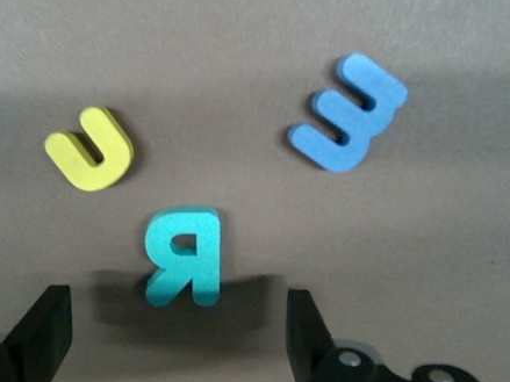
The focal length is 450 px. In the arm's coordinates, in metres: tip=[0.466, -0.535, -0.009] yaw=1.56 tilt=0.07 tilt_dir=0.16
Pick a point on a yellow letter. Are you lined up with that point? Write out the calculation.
Yellow letter: pixel (105, 170)
Spot straight below the gripper: (178, 315)
Gap right in the image ≈ -0.023 m
Gap up in the image ≈ 0.057 m
Image right, in the arm's axes = (cos(yaw), sin(yaw)) = (cos(1.56), sin(1.56)) = (0.011, 1.000)
Image up, in the arm's axes = (-sin(yaw), cos(yaw)) = (-1.000, 0.011)
Move = gap right * image right + gap up * image up = -0.023 * (0.011, 1.000) + 0.057 * (-1.000, 0.011) = (-0.057, -0.022) m
Goal = tip + move = (0.466, -0.535) + (-0.057, -0.022) = (0.409, -0.557) m
Length of the move = sqrt((-0.057)^2 + (-0.022)^2) = 0.061 m
Lined up (within 0.02 m)? 0.061 >= 0.02, so no
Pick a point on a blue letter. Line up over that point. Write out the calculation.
Blue letter: pixel (349, 112)
Spot straight below the gripper: (178, 315)
Gap right in the image ≈ 0.057 m
Gap up in the image ≈ 0.075 m
Image right, in the arm's axes = (cos(yaw), sin(yaw)) = (cos(1.56), sin(1.56)) = (0.011, 1.000)
Image up, in the arm's axes = (-sin(yaw), cos(yaw)) = (-1.000, 0.011)
Move = gap right * image right + gap up * image up = 0.057 * (0.011, 1.000) + 0.075 * (-1.000, 0.011) = (-0.074, 0.058) m
Goal = tip + move = (0.466, -0.535) + (-0.074, 0.058) = (0.392, -0.477) m
Length of the move = sqrt((-0.074)^2 + 0.058^2) = 0.094 m
Already lined up (within 0.02 m)? 0.094 >= 0.02, so no
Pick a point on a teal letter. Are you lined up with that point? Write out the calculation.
Teal letter: pixel (182, 257)
Spot straight below the gripper: (178, 315)
Gap right in the image ≈ 0.003 m
Gap up in the image ≈ 0.026 m
Image right, in the arm's axes = (cos(yaw), sin(yaw)) = (cos(1.56), sin(1.56)) = (0.011, 1.000)
Image up, in the arm's axes = (-sin(yaw), cos(yaw)) = (-1.000, 0.011)
Move = gap right * image right + gap up * image up = 0.003 * (0.011, 1.000) + 0.026 * (-1.000, 0.011) = (-0.026, 0.003) m
Goal = tip + move = (0.466, -0.535) + (-0.026, 0.003) = (0.440, -0.532) m
Length of the move = sqrt((-0.026)^2 + 0.003^2) = 0.026 m
Lined up (within 0.02 m)? 0.026 >= 0.02, so no
